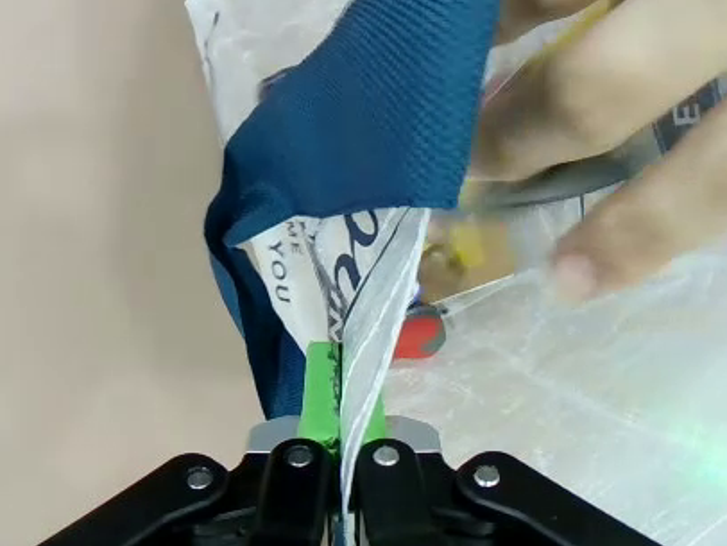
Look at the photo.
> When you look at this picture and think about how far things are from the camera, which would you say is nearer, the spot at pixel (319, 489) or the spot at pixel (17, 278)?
The spot at pixel (319, 489)
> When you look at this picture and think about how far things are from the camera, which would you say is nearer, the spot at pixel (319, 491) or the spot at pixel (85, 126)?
The spot at pixel (319, 491)
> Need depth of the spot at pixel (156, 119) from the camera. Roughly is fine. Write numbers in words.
Thirty-four centimetres
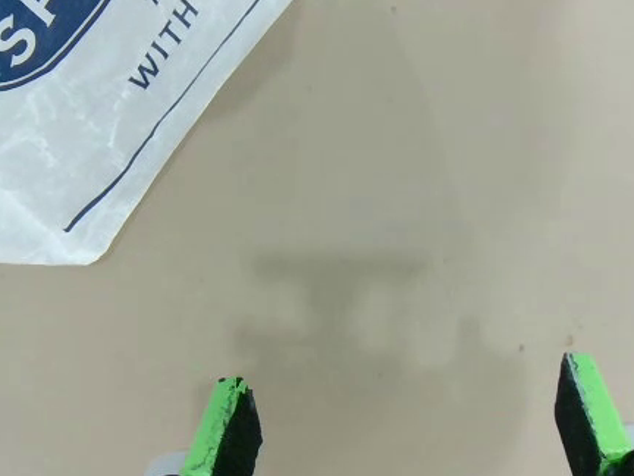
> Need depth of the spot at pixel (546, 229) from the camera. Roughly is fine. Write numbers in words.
Twenty-six centimetres
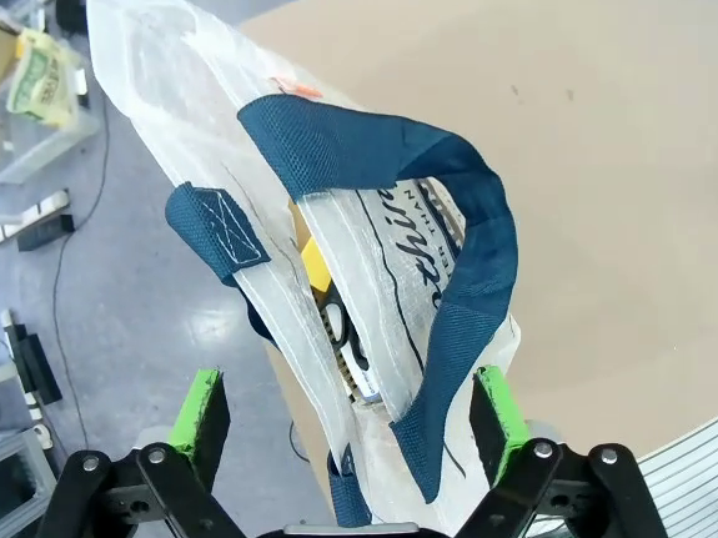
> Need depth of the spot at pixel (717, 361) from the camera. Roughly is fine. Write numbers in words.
Thirty-nine centimetres
